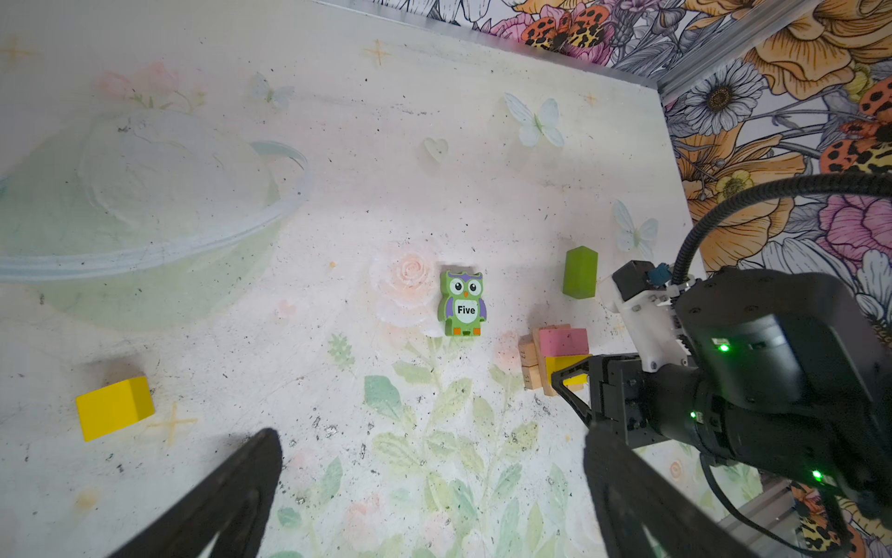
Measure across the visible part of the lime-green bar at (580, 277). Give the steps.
Real size ≈ 6.9 cm
Edge pixels: (578, 299), (583, 246)
Size in the image = √((583 − 578)² + (299 − 246)²) = 53 px
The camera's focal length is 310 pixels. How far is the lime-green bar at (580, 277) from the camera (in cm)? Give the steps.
Depth = focal length × real size ÷ size in the image = 310 × 6.9 ÷ 53 = 40.4 cm
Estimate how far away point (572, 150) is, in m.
0.51
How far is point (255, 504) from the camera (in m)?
0.08
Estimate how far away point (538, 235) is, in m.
0.44
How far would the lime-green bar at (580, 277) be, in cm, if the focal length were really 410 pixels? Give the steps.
Depth = focal length × real size ÷ size in the image = 410 × 6.9 ÷ 53 = 53.4 cm
